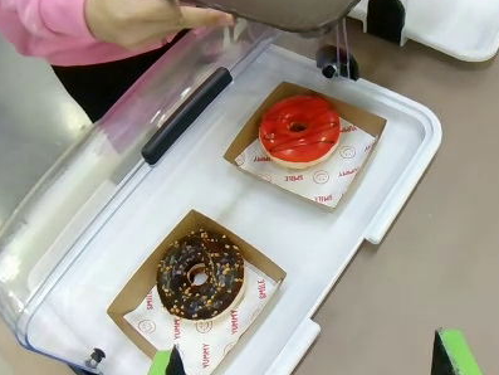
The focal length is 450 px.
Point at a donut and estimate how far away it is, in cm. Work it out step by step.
Pixel: (205, 254)
Opposite edges: (201, 229), (201, 320)
Size in the image = 320 - 229 = 91 px
True size ≈ 9.3 cm
Distance = focal length * true size / size in the image = 450 * 9.3 / 91 = 46.0 cm
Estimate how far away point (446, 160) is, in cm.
50.8
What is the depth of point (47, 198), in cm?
32.1
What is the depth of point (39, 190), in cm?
33.2
